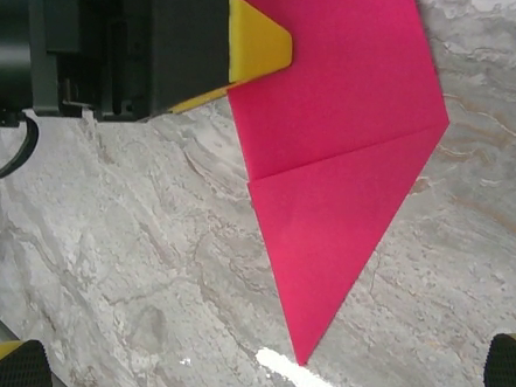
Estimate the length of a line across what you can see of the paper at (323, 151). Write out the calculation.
Physical size ≈ 9.6 cm
Endpoints: (247, 170), (447, 123)
Apparent size = √((447 − 247)² + (170 − 123)²) = 205 px
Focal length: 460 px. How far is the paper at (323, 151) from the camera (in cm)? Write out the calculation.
Distance = focal length × physical size / apparent size = 460 × 9.6 / 205 = 21.5 cm
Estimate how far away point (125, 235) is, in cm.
31.8
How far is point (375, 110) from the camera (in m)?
0.21
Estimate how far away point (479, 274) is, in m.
0.18
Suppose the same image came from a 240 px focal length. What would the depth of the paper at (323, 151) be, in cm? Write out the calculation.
Distance = focal length × physical size / apparent size = 240 × 9.6 / 205 = 11.2 cm
